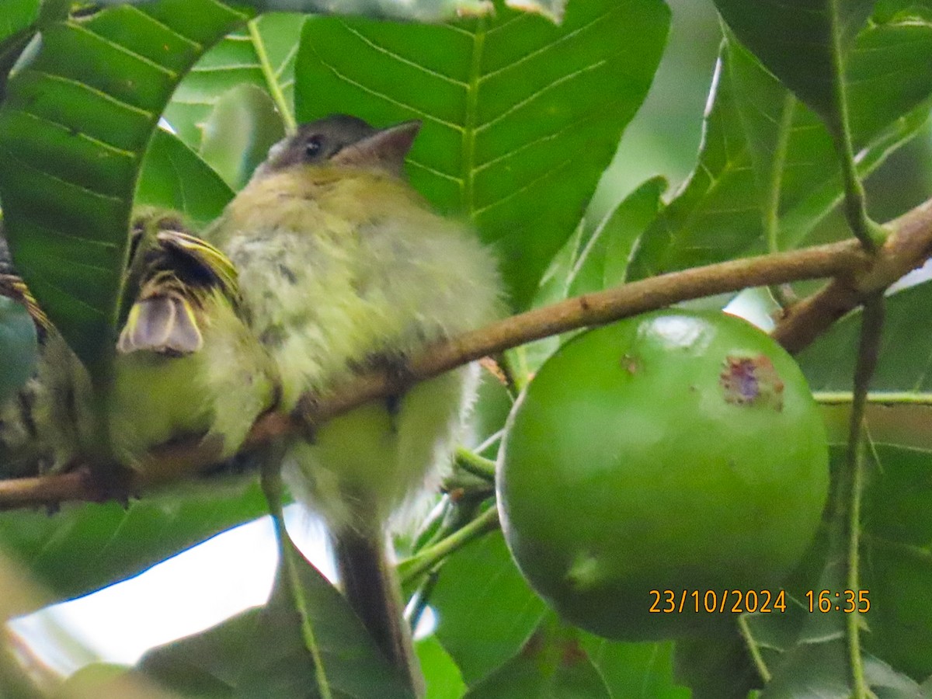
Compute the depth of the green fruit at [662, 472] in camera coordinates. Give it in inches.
~12 in
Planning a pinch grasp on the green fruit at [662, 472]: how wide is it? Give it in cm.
~6 cm
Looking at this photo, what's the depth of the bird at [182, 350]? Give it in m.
~0.35 m
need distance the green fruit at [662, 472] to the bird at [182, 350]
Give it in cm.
~10 cm
